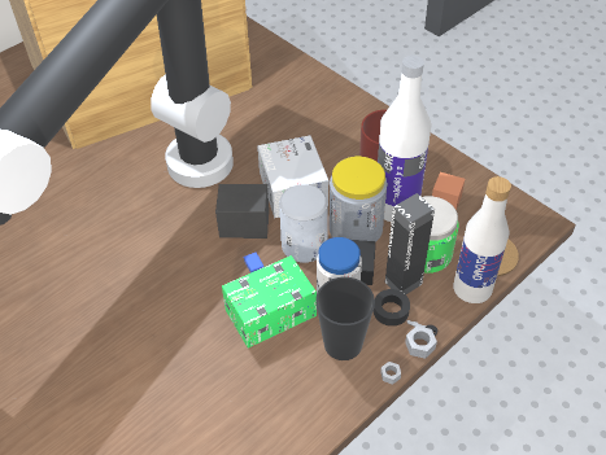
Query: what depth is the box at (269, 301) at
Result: ~1110 mm
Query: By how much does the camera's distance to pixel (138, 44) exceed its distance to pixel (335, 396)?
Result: ~241 mm
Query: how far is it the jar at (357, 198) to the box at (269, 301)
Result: ~204 mm
